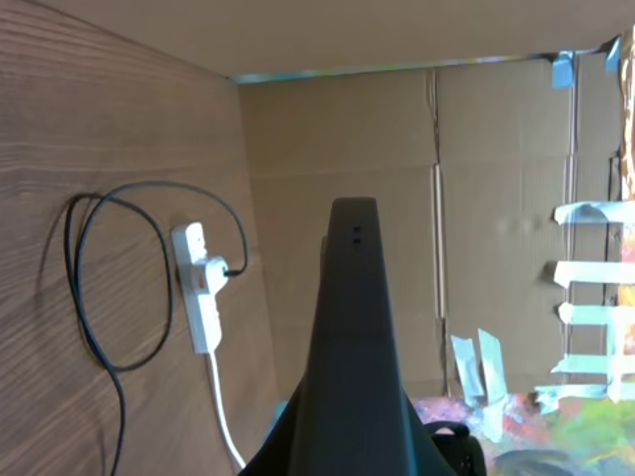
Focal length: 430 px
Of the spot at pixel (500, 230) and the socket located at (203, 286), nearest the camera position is the socket located at (203, 286).
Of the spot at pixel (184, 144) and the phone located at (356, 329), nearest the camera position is the phone located at (356, 329).
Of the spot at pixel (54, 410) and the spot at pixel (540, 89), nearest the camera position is the spot at pixel (54, 410).
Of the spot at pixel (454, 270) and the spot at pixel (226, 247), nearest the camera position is the spot at pixel (226, 247).
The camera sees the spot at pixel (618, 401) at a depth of 102.5 centimetres.
